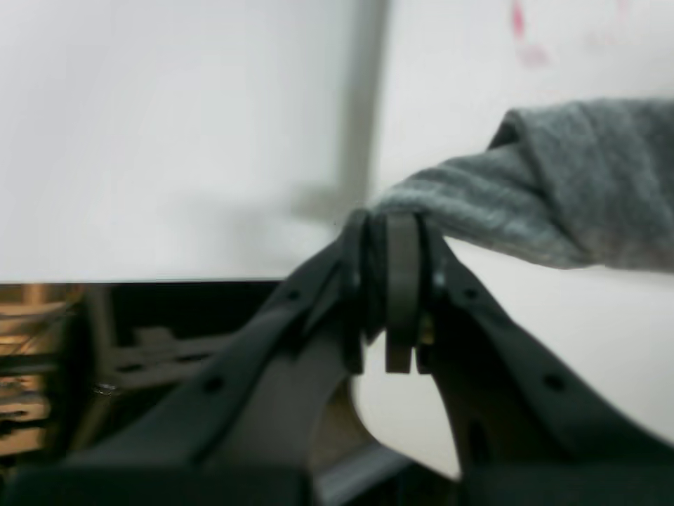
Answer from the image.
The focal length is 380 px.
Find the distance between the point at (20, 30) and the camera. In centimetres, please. The camera is 39.1 centimetres from the point at (20, 30).
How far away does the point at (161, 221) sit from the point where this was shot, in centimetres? Roughly 49.5 centimetres from the viewpoint.
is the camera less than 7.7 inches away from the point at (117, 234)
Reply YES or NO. NO
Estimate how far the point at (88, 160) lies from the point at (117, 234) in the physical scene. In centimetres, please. About 8.4 centimetres, straight-line.
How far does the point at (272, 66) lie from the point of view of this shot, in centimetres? 51.9 centimetres.
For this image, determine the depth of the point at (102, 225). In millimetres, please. It's 463 millimetres away.
